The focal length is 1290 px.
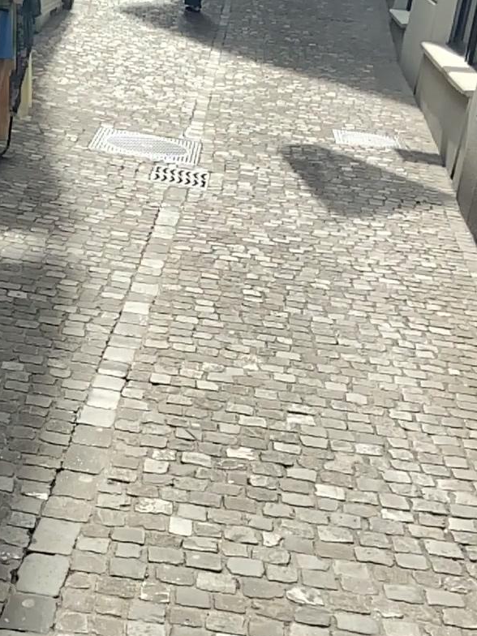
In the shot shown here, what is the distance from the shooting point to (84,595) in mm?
3144

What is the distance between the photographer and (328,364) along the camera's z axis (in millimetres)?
5008

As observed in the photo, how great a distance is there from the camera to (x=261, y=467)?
13.4ft

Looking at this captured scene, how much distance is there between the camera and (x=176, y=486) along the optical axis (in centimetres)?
386

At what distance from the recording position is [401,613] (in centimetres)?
329

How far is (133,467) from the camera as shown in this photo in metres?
3.93
